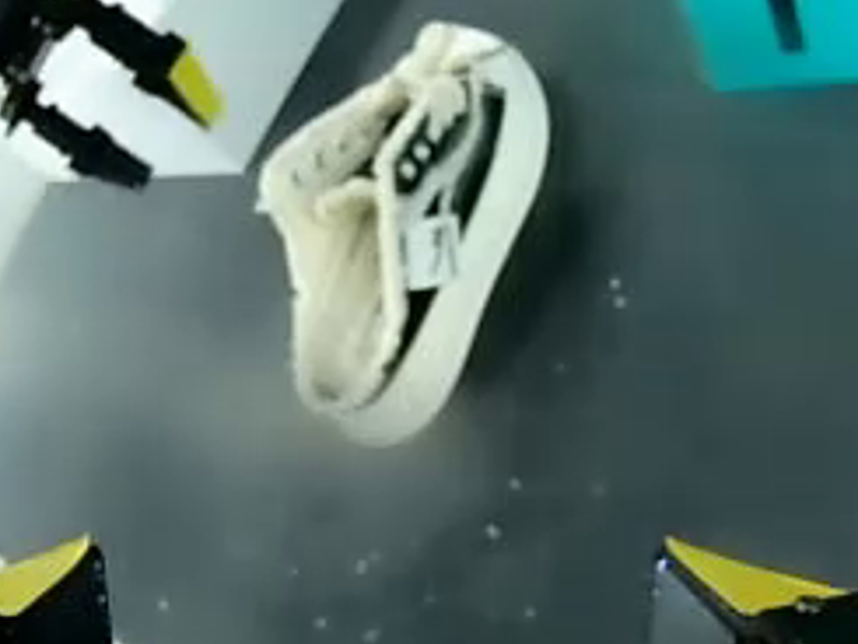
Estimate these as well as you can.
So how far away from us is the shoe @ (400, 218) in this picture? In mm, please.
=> Around 359 millimeters
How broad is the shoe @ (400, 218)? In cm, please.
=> Around 13.9 centimeters
